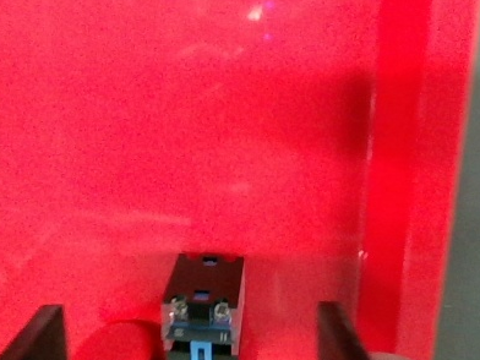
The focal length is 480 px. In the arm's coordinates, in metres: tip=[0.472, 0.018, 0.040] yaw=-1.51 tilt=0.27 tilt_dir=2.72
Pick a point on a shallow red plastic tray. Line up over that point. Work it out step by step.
Shallow red plastic tray: pixel (105, 66)
Where the gripper would land: (202, 301)
Gap right in the picture ≈ -0.041 m
Gap up in the picture ≈ 0.087 m
Picture right, in the arm's axes = (cos(yaw), sin(yaw)) = (cos(-1.51), sin(-1.51)) = (0.061, -0.998)
Picture up, in the arm's axes = (-sin(yaw), cos(yaw)) = (0.998, 0.061)
Move = gap right × picture right + gap up × picture up = -0.041 × (0.061, -0.998) + 0.087 × (0.998, 0.061) = (0.084, 0.046) m
New position = tip + move = (0.472, 0.018) + (0.084, 0.046) = (0.556, 0.064) m
Length of the move = √(0.084² + 0.046²) = 0.096 m
Already lined up (within 0.02 m)? 0.096 ≥ 0.02, so no
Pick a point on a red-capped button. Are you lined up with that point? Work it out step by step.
Red-capped button: pixel (114, 355)
Where the gripper would land: (202, 301)
Gap right in the picture ≈ -0.045 m
Gap up in the picture ≈ -0.041 m
Picture right, in the arm's axes = (cos(yaw), sin(yaw)) = (cos(-1.51), sin(-1.51)) = (0.061, -0.998)
Picture up, in the arm's axes = (-sin(yaw), cos(yaw)) = (0.998, 0.061)
Move = gap right × picture right + gap up × picture up = -0.045 × (0.061, -0.998) + (-0.041) × (0.998, 0.061) = (-0.044, 0.042) m
New position = tip + move = (0.472, 0.018) + (-0.044, 0.042) = (0.428, 0.060) m
Length of the move = √((-0.044)² + 0.042²) = 0.061 m
Lined up (within 0.02 m)? 0.061 ≥ 0.02, so no
